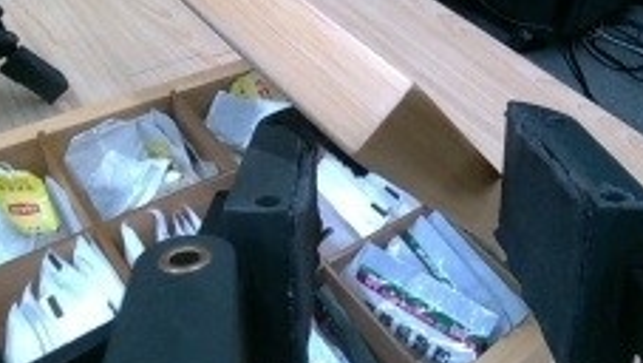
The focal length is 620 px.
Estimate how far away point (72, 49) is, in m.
0.48
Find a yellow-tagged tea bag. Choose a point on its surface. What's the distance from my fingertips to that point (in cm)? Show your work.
Where the fingertips would meet: at (407, 143), depth ≈ 11.2 cm
Yellow-tagged tea bag: at (15, 188), depth ≈ 27.7 cm
Ahead = object depth − fingertip depth = 27.7 − 11.2 = 16.5 cm
Right of the fingertips ≈ -16.4 cm
Down from the fingertips ≈ 3.0 cm
Straight-line distance = √(ahead² + right² + down²) = √(16.5² + (-16.4)² + 3.0²) = 23.5 cm
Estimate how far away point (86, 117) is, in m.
0.31
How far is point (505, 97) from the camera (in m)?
0.51
